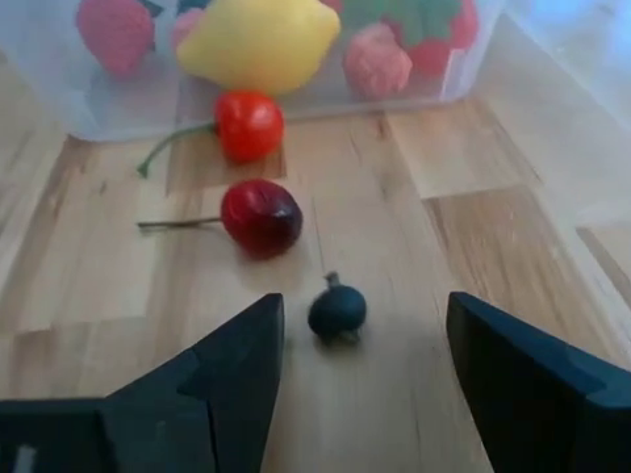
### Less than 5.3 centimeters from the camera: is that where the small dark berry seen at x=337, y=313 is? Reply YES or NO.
NO.

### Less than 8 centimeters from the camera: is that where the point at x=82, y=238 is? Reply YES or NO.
NO.

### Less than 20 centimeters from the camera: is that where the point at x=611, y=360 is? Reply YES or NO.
YES.

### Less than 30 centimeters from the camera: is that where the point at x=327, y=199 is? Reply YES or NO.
YES.

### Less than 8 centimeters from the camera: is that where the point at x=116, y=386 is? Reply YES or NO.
NO.

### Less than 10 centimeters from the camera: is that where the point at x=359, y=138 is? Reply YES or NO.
NO.

